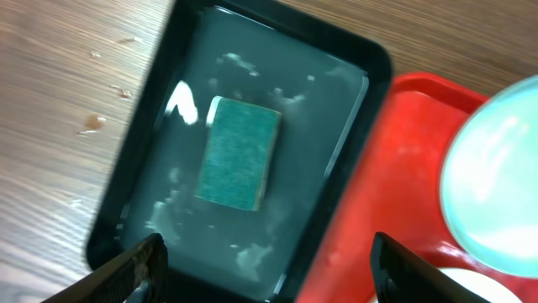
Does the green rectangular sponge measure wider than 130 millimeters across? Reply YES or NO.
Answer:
NO
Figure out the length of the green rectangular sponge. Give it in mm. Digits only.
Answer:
89
